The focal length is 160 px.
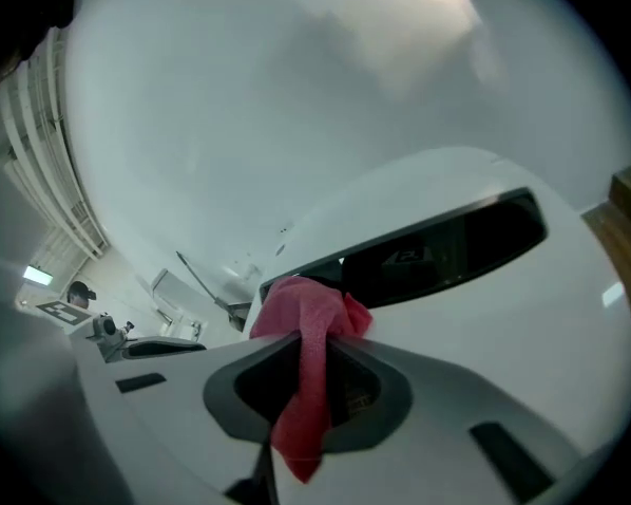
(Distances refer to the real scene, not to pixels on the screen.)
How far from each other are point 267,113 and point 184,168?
380 mm

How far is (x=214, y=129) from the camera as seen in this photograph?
1.046 ft

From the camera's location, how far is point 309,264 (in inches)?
6.30

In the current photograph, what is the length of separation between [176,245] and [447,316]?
124.0 centimetres

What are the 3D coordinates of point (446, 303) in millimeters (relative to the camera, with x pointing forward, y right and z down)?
(85, 87, 33)

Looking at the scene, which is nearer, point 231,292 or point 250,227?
point 250,227

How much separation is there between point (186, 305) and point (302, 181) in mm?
761

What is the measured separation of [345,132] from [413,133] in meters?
0.14

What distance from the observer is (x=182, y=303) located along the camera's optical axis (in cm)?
59.2

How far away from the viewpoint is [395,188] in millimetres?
162

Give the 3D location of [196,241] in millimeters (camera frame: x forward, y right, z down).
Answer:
(725, -633, -62)

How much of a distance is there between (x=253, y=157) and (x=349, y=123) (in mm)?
252

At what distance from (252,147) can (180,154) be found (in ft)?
0.98

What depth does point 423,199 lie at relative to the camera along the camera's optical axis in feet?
0.40

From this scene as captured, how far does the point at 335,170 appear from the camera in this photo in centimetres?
35.1

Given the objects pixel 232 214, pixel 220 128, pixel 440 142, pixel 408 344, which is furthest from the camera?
pixel 232 214

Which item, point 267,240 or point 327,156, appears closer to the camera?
point 327,156

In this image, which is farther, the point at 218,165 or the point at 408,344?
the point at 218,165

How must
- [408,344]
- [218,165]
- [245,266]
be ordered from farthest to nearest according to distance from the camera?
[245,266] → [218,165] → [408,344]

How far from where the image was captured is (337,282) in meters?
0.14

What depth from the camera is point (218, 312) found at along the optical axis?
73.2 cm

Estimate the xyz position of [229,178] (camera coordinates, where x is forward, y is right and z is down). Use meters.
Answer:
(0.424, -0.261, -0.229)

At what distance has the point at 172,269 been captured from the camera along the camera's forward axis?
1.20 m
